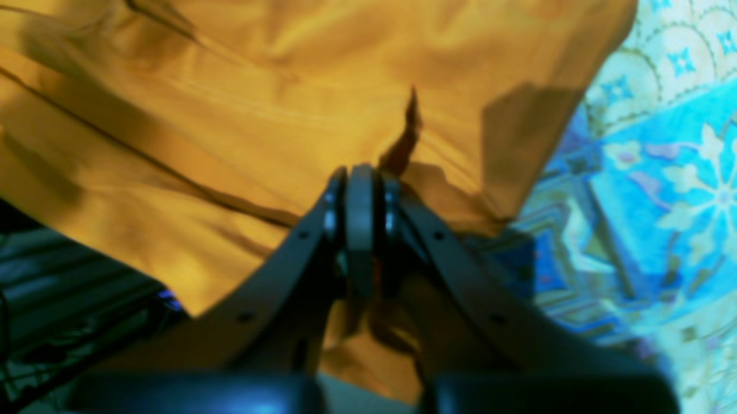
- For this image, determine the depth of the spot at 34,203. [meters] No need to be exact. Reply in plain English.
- From the lens, the spot at 34,203 is about 0.18 m away.
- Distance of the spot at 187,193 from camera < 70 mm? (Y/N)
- N
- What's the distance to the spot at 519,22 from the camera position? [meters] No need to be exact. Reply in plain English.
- The camera sees the spot at 519,22 at a depth of 0.12 m.
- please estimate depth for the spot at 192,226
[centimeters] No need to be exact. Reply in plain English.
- In camera coordinates, the spot at 192,226 has a depth of 16 cm.
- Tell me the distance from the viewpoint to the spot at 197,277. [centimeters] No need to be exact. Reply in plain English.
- In this image, the depth of the spot at 197,277 is roughly 16 cm.
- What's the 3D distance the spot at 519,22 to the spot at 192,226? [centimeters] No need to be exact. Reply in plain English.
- distance from the spot at 519,22 to the spot at 192,226 is roughly 17 cm
